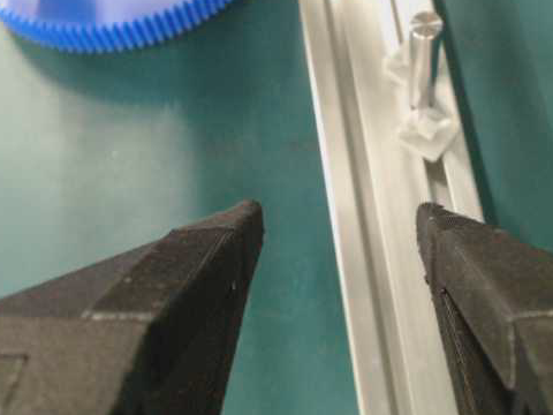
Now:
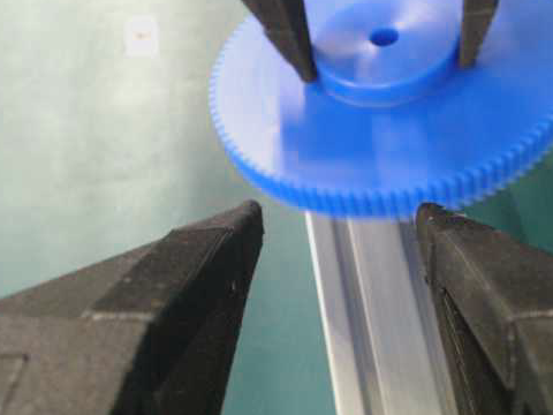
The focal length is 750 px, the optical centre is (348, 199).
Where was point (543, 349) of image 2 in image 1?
on the gripper
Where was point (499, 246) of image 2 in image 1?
on the gripper
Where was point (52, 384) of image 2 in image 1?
on the gripper
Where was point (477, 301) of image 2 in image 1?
on the gripper
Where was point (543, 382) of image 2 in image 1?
on the gripper
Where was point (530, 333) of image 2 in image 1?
on the gripper
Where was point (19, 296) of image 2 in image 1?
on the gripper
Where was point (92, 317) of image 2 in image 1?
on the gripper
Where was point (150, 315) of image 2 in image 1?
on the gripper
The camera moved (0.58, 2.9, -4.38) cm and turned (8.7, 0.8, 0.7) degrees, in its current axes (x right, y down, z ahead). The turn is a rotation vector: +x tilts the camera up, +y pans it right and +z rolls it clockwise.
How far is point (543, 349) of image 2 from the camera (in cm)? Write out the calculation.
In image 1: it moves with the camera, so can't triangulate
Depth: about 8.6 cm
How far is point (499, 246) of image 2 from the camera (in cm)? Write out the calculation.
In image 1: it moves with the camera, so can't triangulate
Depth: about 11.9 cm
